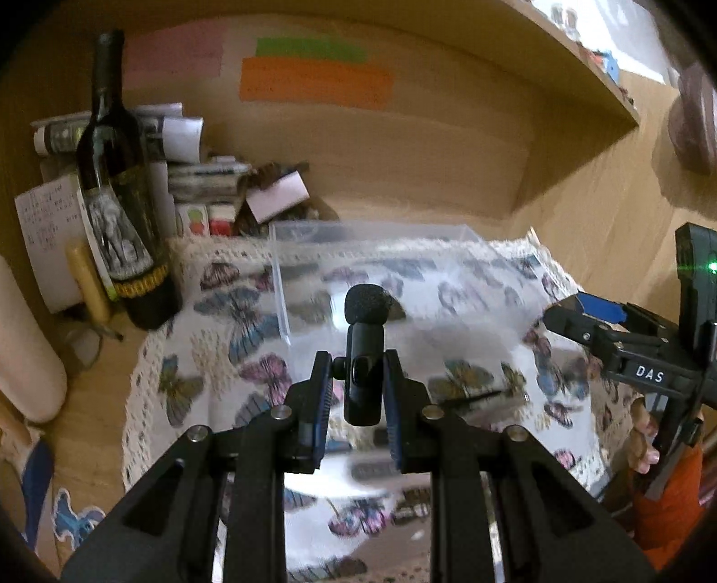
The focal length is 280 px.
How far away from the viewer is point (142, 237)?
0.597 ft

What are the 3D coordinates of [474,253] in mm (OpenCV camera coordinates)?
(153, -49, 343)

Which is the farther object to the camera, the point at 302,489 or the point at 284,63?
the point at 284,63

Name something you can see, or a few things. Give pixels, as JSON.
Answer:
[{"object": "dark glass wine bottle", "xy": [124, 196]}]

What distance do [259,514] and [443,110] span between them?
476 mm

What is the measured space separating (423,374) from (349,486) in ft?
0.412

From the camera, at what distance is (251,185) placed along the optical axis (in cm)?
29.9

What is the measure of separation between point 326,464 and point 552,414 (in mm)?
232

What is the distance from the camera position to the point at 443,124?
0.369 metres

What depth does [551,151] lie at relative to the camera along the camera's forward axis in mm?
377

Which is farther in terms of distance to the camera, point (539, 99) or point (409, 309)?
point (539, 99)

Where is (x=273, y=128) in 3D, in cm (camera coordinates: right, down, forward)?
(-11.3, -21.8, 31.5)

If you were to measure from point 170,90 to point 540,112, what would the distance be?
62.0 centimetres

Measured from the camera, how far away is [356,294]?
4.71 inches

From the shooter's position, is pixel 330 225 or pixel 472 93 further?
pixel 472 93

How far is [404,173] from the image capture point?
412 mm

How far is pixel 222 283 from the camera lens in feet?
0.929

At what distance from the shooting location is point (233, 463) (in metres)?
0.062
